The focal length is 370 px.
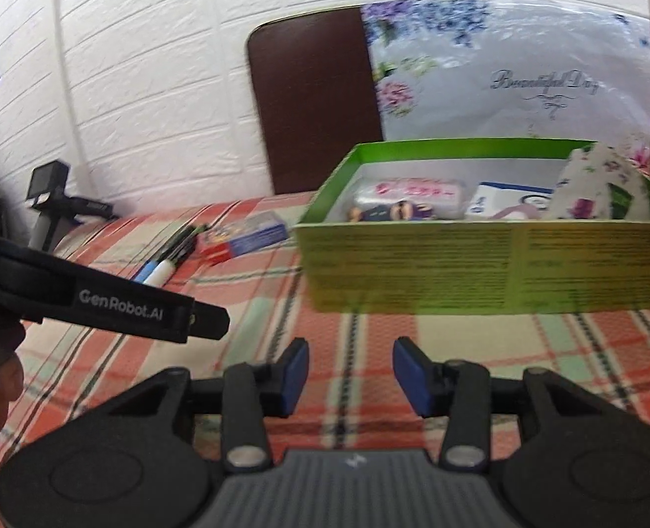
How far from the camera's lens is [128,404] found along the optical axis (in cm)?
7.4

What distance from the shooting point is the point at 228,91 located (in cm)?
48.8

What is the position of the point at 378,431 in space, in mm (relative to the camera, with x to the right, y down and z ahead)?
(25, 81, 166)

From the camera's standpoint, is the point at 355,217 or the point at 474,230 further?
the point at 355,217

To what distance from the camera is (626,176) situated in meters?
0.200

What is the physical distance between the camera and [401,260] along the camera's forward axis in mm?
219

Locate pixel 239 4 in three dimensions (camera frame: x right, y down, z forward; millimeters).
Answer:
(-130, -366, 420)

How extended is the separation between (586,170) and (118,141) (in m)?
0.657

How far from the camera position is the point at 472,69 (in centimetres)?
40.4

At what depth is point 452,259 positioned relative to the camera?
20.9 centimetres

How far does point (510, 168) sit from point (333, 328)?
0.265 meters

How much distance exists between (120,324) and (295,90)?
1.427ft

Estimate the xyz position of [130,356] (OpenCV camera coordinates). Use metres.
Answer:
(-0.152, 0.071, 0.252)

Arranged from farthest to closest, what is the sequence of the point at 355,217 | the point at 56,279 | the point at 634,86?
the point at 634,86
the point at 355,217
the point at 56,279

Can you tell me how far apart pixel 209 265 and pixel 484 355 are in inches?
10.45

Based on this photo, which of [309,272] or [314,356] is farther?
[309,272]

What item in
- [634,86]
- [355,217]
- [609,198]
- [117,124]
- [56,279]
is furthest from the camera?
[117,124]

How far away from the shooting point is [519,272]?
0.659 feet

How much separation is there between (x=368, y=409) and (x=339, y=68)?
417 millimetres

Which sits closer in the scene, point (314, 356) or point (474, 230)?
point (474, 230)

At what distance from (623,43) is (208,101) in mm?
631

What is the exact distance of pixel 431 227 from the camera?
0.201 metres

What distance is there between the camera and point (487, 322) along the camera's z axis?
0.218m
